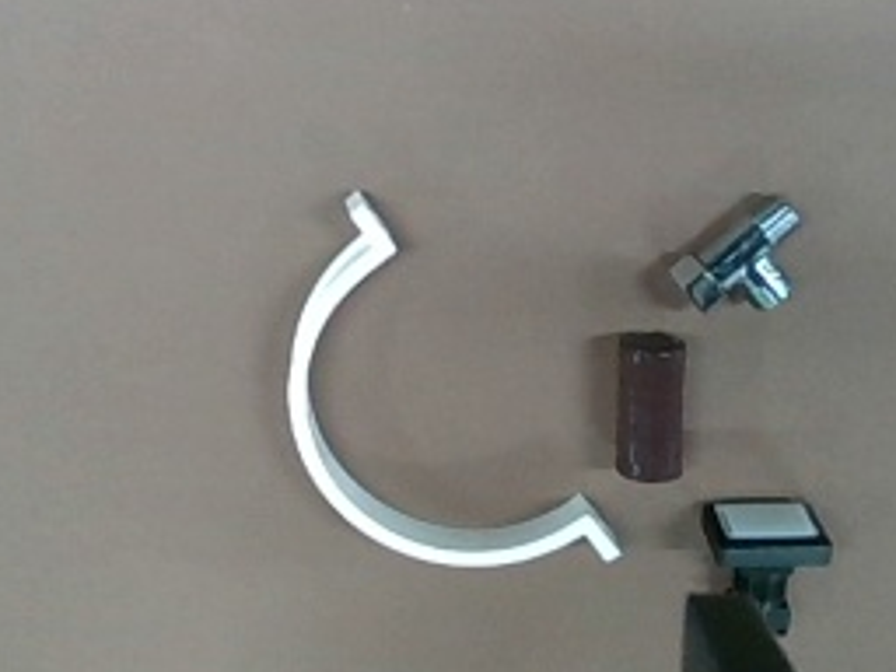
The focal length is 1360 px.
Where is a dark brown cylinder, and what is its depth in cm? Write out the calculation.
Location: (649, 397)
Edge pixels: (651, 334), (651, 481)
Span in pixels = 481 − 334 = 147 px
True span ≈ 6.5 cm
Depth = focal length × true span ÷ span in pixels = 1360 × 6.5 ÷ 147 = 60.1 cm
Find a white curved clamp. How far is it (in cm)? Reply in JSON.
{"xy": [463, 547], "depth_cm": 60.5}
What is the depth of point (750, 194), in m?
0.596
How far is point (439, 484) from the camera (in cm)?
61.9
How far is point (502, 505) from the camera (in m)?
0.621
